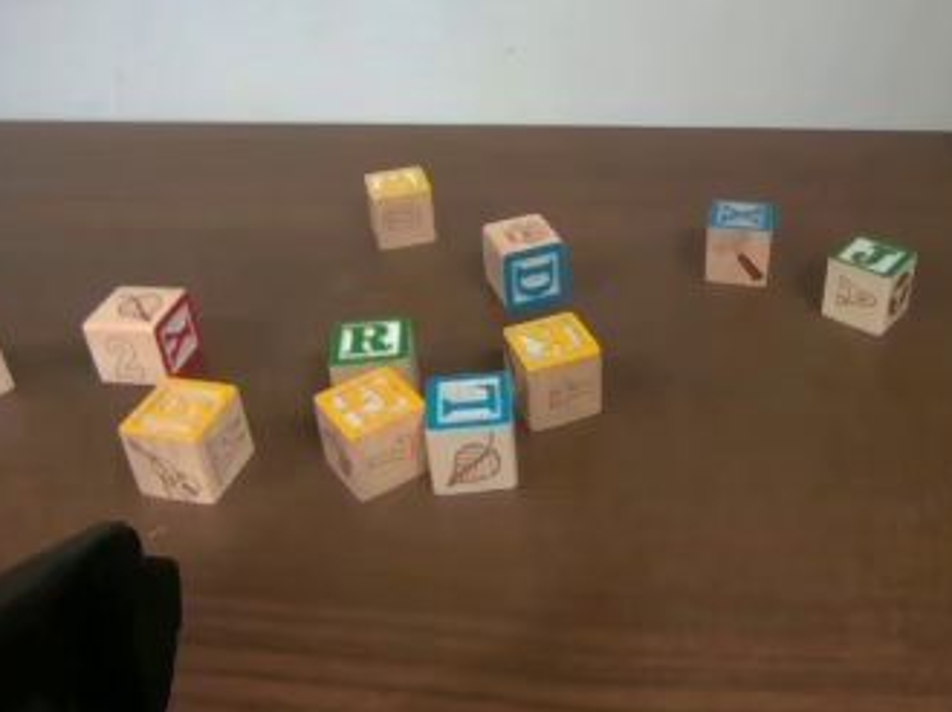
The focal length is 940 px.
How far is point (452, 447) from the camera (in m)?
0.33
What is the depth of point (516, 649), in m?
0.28
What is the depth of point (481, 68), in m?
0.63
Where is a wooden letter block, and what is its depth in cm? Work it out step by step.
Position in the image: (371, 412)
Opposite edges: (353, 381), (398, 484)
Apparent size = √((398 − 353)² + (484 − 381)²) = 112 px
Real size ≈ 4.1 cm
Distance = focal length × real size ÷ apparent size = 940 × 4.1 ÷ 112 = 34.4 cm
